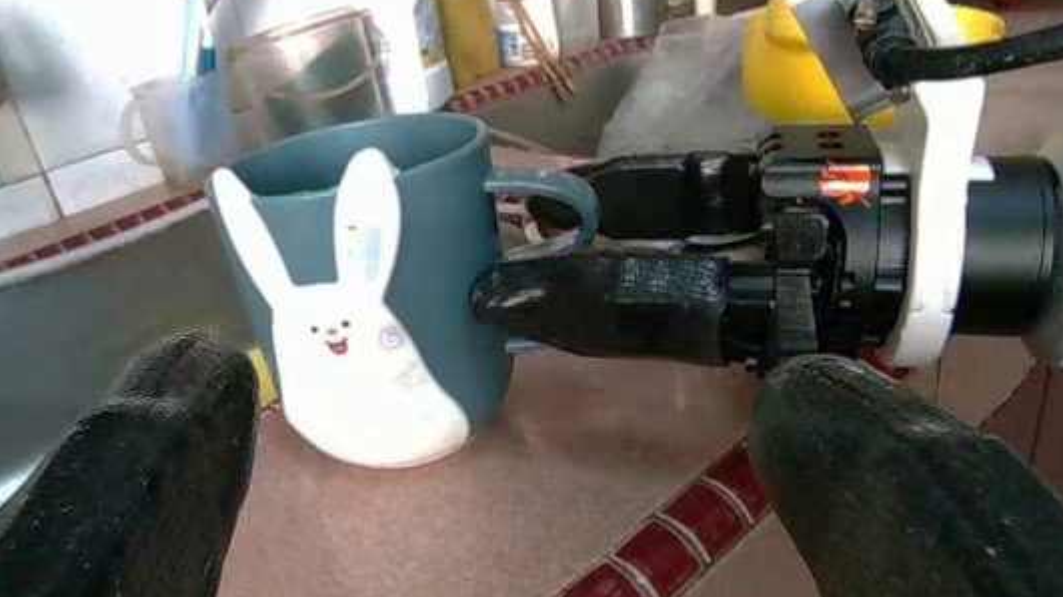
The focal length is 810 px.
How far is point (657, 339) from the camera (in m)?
0.203
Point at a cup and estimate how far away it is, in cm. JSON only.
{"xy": [185, 113], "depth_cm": 60.6}
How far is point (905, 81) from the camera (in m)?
0.165
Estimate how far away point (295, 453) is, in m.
0.275
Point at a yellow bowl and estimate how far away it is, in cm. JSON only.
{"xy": [789, 89], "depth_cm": 36.5}
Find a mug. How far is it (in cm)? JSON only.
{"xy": [357, 225], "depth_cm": 20.6}
